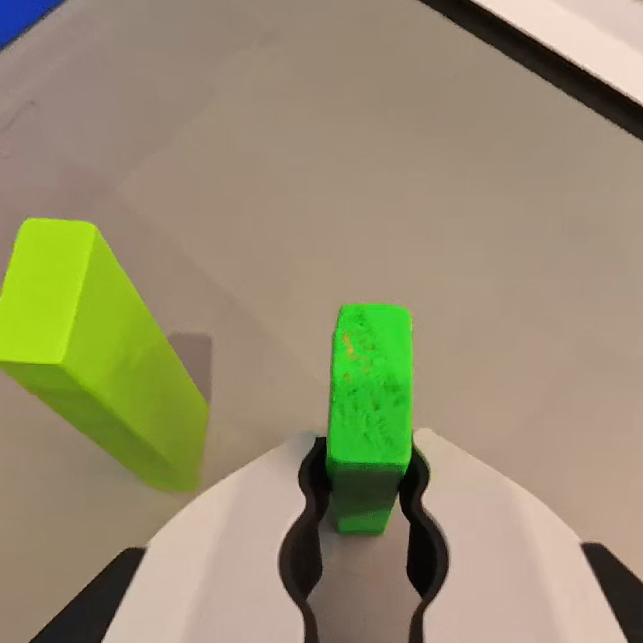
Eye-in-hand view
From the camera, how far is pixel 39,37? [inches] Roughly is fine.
Approx. 12 inches.
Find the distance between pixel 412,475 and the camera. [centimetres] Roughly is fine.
Approx. 12 centimetres.
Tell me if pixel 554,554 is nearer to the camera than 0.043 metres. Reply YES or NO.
NO.
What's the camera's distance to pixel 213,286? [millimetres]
Approx. 229 millimetres.
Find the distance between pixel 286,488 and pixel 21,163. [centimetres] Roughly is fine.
Approx. 20 centimetres.
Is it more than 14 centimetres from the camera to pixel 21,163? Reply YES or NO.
YES.
